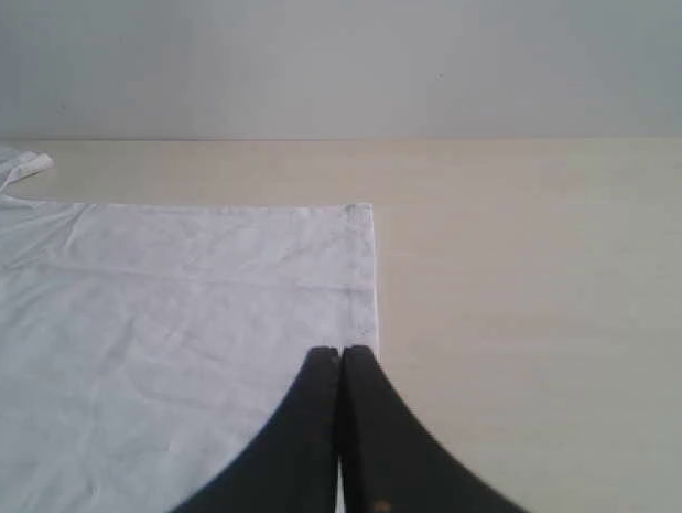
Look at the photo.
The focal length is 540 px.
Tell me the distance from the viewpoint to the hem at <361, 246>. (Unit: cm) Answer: 47.3 centimeters.
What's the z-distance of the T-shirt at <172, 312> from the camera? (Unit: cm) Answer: 39.6 centimeters.
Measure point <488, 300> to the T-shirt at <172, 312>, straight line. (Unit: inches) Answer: 9.2 inches.
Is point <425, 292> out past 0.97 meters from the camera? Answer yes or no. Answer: No.
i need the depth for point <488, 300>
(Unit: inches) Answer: 16.2 inches.
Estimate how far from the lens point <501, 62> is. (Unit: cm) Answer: 59.3 centimeters.
